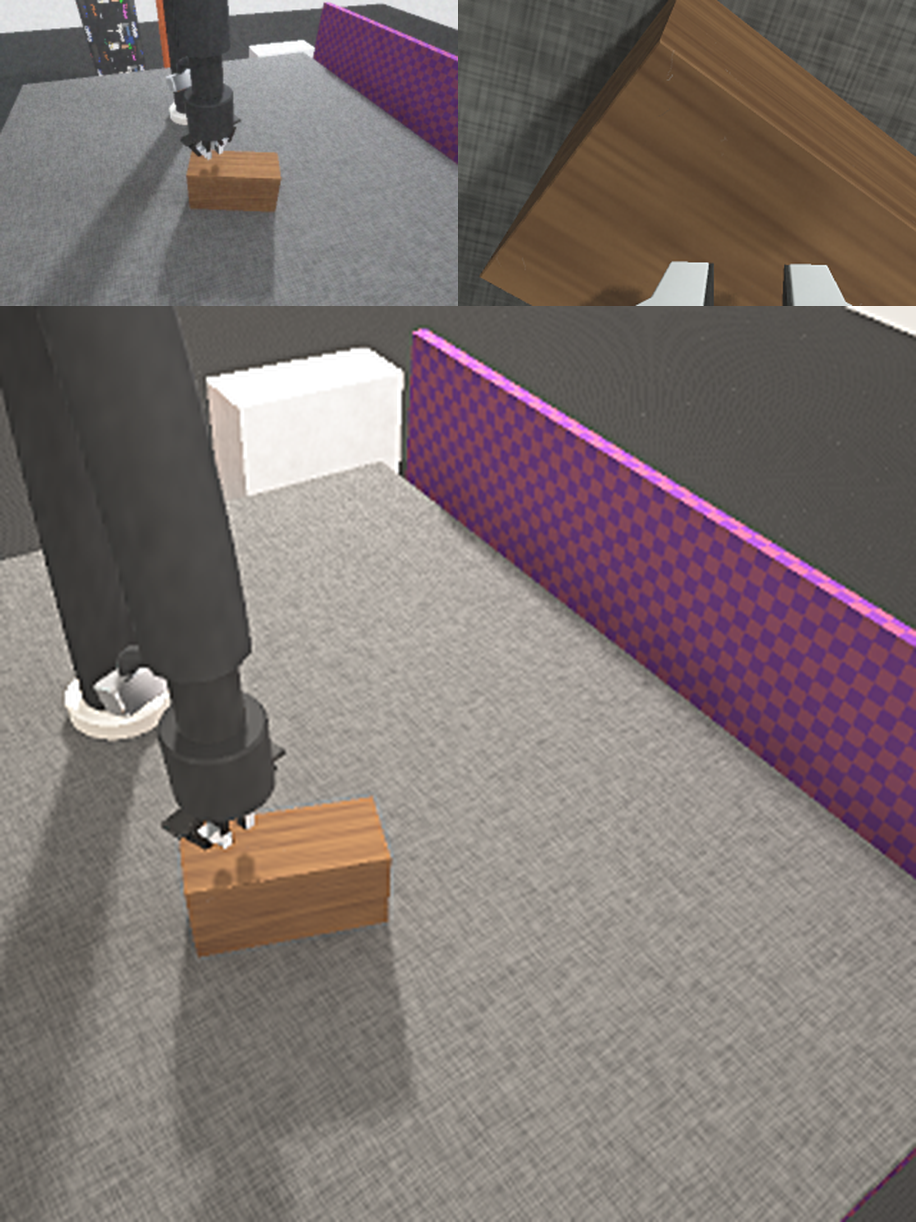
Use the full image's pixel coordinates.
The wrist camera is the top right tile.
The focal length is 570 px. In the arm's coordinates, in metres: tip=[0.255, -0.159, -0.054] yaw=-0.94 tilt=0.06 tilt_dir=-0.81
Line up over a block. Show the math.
Block: at (772, 198)
Where the gripper would land: (746, 250)
Gap right in the image ≈ 0.005 m
Gap up in the image ≈ 0.012 m
Image right, in the arm's axes = (cos(yaw), sin(yaw)) = (cos(-0.94), sin(-0.94)) = (0.590, -0.808)
Image up, in the arm's axes = (-sin(yaw), cos(yaw)) = (0.808, 0.590)
Move = gap right × image right + gap up × image up = 0.005 × (0.590, -0.808) + 0.012 × (0.808, 0.590) = (0.013, 0.003) m
Goal = tip + move = (0.255, -0.159) + (0.013, 0.003) = (0.268, -0.156) m
Distance to move = √(0.013² + 0.003²) = 0.013 m
Lined up before moving (within 0.02 m)? 0.013 < 0.02, so yes
